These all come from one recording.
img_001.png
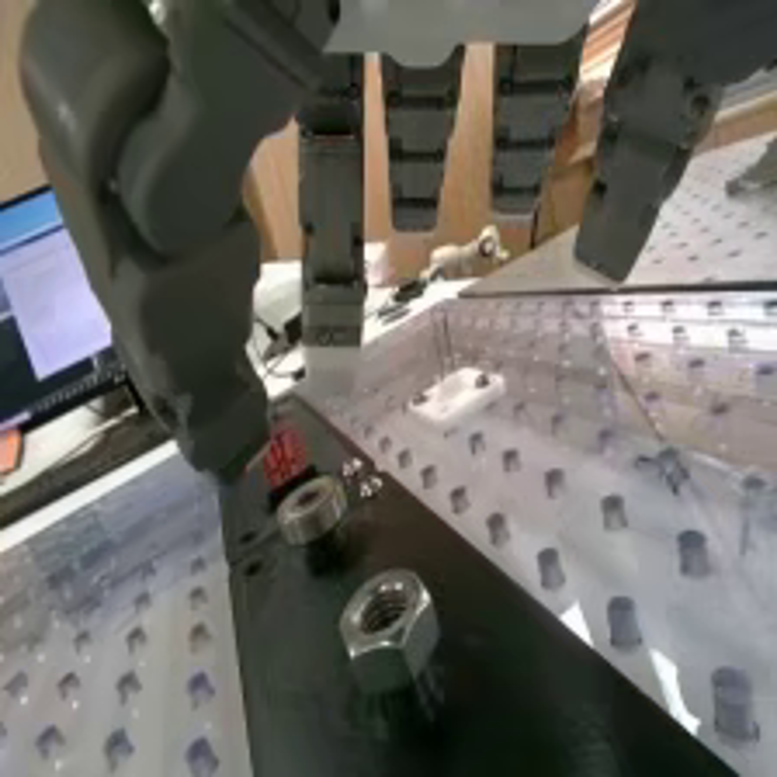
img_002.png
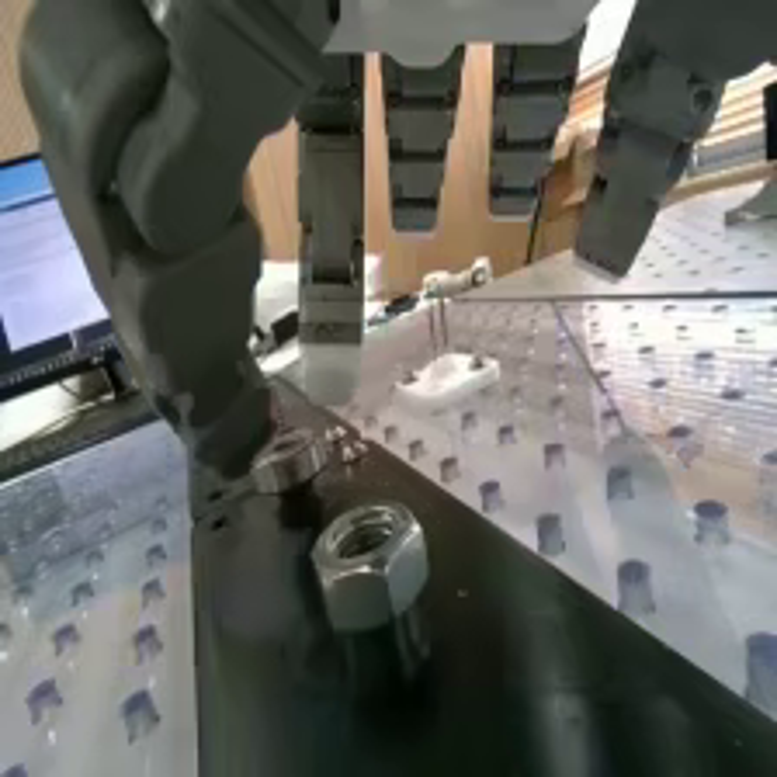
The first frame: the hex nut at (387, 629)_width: 0.7 inches.
